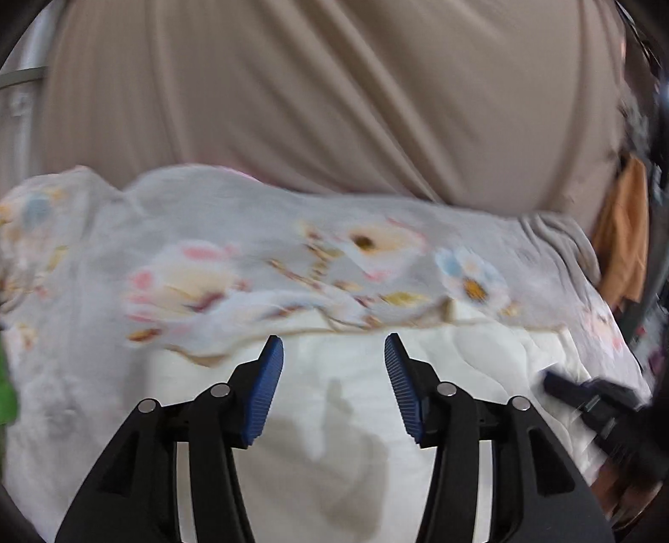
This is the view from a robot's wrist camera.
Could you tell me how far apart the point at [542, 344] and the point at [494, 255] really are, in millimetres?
234 mm

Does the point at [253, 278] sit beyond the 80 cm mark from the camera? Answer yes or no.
no

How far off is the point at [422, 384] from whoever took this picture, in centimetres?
8.2 cm

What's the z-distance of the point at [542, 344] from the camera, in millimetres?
344 mm

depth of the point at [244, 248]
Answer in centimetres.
41.3 cm

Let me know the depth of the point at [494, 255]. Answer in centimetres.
50.8 cm

